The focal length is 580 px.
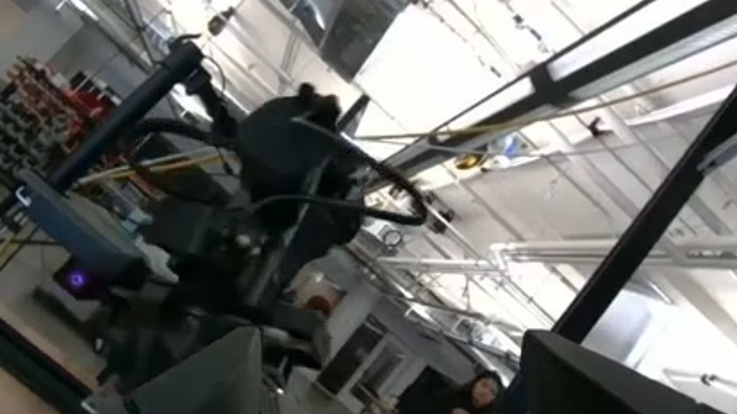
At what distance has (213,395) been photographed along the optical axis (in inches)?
2.94

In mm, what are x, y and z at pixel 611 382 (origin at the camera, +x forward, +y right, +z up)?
(80, 34, -25)

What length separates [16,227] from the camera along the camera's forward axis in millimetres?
809

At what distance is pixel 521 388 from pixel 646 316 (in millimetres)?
1668

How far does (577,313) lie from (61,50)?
9.380ft

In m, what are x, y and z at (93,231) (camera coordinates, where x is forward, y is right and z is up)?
(0.746, -0.364, -0.032)

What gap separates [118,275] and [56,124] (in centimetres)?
211.0

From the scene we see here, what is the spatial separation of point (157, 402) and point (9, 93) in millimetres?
2864

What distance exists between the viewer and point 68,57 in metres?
2.739

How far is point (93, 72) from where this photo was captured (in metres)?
2.768

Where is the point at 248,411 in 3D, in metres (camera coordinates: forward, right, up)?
(0.090, -0.019, -0.033)

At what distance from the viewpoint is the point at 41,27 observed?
271.2cm

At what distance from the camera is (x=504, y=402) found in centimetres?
55.4

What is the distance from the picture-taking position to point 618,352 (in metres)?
1.972

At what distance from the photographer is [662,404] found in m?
0.074

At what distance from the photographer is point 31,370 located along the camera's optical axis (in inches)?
20.35
